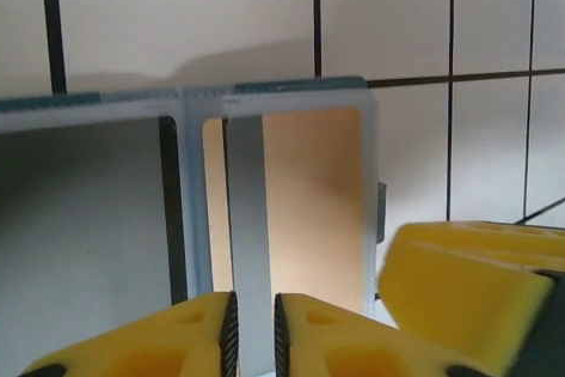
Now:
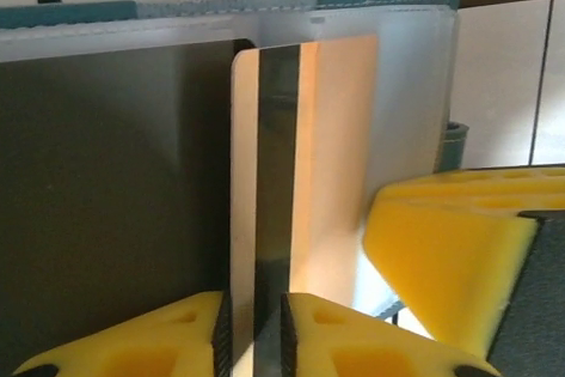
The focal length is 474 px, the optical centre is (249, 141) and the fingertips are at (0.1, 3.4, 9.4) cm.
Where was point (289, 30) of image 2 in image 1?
[208, 110]
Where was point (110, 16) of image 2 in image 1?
[83, 102]
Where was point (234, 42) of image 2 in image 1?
[160, 118]
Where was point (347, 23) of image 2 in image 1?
[261, 104]
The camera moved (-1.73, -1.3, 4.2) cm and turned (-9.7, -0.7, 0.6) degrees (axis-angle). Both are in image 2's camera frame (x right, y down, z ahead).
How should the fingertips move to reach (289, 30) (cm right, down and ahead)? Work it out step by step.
Same point in image 1: (208, 110)
Lens distortion: small
Corrected for the turn = (208, 110) rotated by (9.7, 0.7, -0.6) degrees = (212, 28)
Disparity in x = 212 − 289 = -77 px
Pixels from centre = 212 − 249 = -37 px
Depth = (focal length × move right − pixels from centre × move ahead) ÷ disparity = (474 × (-1.73) − (-37) × 4.2) ÷ (-77) = (-820.02 − (-155.4)) ÷ (-77) = -664.62 ÷ (-77) = 8.6 cm
Right of the camera = (x − centre x) × depth ÷ focal length = (289 − 249) × 8.6 ÷ 474 = 0.7 cm
Down from the camera = (y − centre y) × depth ÷ focal length = (30 − 141) × 8.6 ÷ 474 = -2.0 cm
From the fingertips = (right, down, depth) − fingertips = (0.7, -2.0, 8.6) − (0.1, 3.4, 9.4) = (0.6, -5.4, -0.8) cm
Would closing now pinch that exact spot? no
